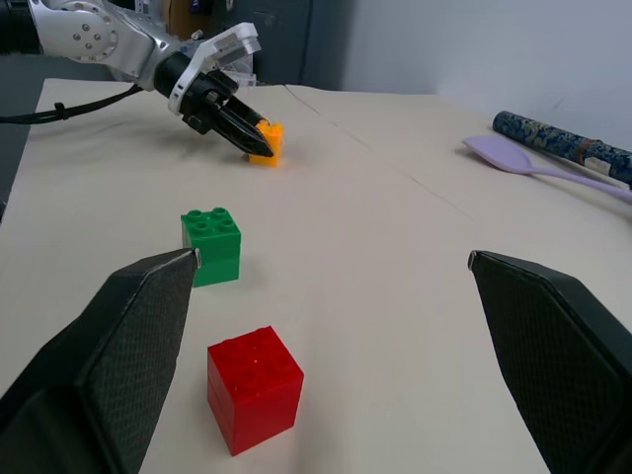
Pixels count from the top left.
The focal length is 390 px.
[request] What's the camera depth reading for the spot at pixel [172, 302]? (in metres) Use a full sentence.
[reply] Looking through the camera, the spot at pixel [172, 302] is about 0.084 m away.
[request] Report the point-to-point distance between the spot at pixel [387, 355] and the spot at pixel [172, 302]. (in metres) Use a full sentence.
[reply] The distance from the spot at pixel [387, 355] to the spot at pixel [172, 302] is 0.155 m.
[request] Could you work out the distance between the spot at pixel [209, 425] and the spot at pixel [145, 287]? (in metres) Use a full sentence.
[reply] Measured in 3D, the distance from the spot at pixel [209, 425] to the spot at pixel [145, 287] is 0.123 m.
